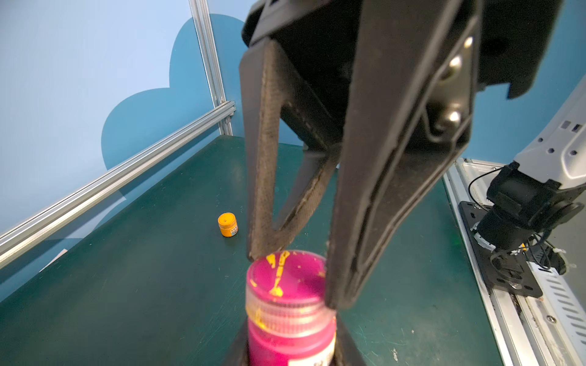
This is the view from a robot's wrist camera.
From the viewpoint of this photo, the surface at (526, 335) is 283 millimeters away.
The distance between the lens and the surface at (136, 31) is 433 millimeters.
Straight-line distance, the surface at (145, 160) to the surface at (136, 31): 251 millimeters.
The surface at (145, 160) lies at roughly 475 millimeters from the camera.
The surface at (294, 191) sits 100 millimeters from the camera.
